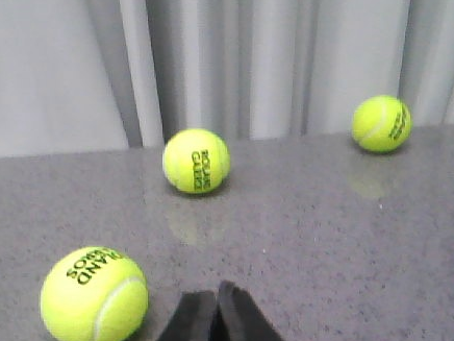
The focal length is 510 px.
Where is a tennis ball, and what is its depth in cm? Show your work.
Pixel: (94, 296)
Endpoints: (41, 298), (147, 298)
Apparent size = 147 - 41 = 106 px
Real size: about 6.7 cm
Depth = focal length * real size / apparent size = 510 * 6.7 / 106 = 32.2 cm
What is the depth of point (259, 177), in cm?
56.7
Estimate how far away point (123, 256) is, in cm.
34.4
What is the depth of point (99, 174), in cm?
58.9
